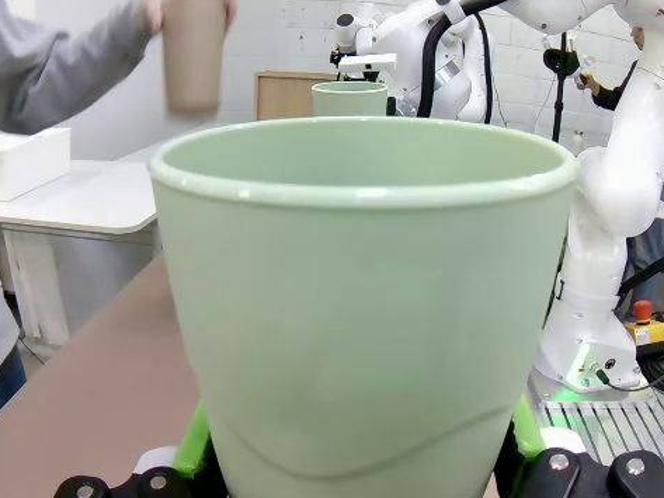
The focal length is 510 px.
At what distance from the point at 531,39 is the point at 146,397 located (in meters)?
3.455

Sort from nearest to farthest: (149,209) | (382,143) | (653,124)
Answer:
(382,143) < (653,124) < (149,209)

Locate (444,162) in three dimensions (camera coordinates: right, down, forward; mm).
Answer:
(27, -21, 119)

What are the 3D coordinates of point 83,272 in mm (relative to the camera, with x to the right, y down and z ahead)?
(-1098, 109, 2073)

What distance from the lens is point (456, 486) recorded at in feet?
0.297

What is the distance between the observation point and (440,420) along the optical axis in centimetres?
7.9

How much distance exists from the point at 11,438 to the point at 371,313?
53.6 centimetres

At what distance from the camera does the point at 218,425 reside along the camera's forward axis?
3.64 inches

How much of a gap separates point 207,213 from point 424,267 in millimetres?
29

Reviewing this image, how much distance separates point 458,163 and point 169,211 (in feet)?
0.232

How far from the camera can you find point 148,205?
1206 millimetres

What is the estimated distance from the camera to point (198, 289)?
0.246ft

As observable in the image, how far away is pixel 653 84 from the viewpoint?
642 millimetres

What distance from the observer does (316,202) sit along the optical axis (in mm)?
61

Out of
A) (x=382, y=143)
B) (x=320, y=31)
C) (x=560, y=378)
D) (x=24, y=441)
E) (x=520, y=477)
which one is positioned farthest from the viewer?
(x=320, y=31)

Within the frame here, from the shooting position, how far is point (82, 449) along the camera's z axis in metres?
0.443

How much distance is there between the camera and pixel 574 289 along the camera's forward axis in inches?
31.13

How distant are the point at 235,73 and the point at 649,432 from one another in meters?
3.400

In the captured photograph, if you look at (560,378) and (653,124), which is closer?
(653,124)

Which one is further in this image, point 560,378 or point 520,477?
point 560,378

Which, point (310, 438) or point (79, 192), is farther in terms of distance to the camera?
point (79, 192)

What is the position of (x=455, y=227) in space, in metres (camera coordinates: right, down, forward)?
(0.016, -0.003, 0.063)

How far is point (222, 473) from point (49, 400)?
20.09 inches
